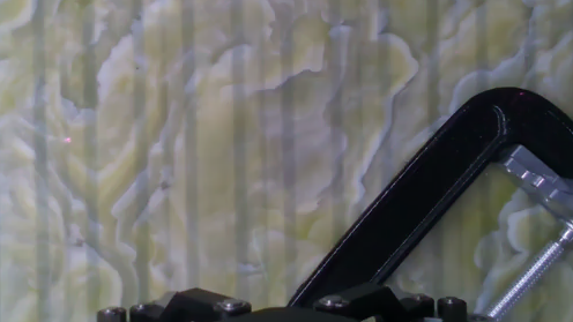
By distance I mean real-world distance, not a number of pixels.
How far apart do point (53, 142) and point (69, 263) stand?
3.84 inches

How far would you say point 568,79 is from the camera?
1.384 feet

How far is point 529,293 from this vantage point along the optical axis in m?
0.426

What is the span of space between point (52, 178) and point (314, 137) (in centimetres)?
21.2

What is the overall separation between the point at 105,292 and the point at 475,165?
12.19 inches

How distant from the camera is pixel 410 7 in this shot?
0.420m

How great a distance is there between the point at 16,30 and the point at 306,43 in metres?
0.231

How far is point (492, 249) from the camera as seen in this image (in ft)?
1.395

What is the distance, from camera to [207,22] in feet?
1.374

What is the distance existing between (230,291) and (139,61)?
199 millimetres

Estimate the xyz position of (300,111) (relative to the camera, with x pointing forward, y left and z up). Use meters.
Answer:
(0.421, -0.012, 0.040)

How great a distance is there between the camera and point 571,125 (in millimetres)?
407

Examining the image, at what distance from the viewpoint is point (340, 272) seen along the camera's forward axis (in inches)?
16.29

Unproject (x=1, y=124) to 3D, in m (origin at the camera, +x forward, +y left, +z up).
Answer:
(0.419, 0.227, 0.030)

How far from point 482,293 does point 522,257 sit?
44mm

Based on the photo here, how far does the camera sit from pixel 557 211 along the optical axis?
40.1 cm

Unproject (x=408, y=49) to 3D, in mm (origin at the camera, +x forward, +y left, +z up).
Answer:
(421, -99, 91)

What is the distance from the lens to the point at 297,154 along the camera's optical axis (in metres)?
0.422
